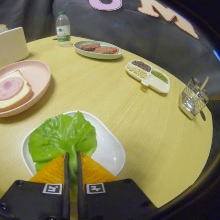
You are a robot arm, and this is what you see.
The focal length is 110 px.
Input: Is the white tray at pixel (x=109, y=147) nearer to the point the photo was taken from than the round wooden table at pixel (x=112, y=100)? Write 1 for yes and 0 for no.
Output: 1
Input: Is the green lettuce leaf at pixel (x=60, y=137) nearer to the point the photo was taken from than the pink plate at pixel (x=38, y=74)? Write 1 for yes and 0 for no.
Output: 1
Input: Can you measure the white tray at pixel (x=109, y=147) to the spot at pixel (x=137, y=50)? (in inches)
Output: 23.6
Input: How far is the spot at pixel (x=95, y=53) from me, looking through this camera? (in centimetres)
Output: 32.0
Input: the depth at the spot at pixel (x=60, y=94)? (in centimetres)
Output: 22.5
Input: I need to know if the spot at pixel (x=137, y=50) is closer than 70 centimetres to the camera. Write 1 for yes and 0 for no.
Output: 1
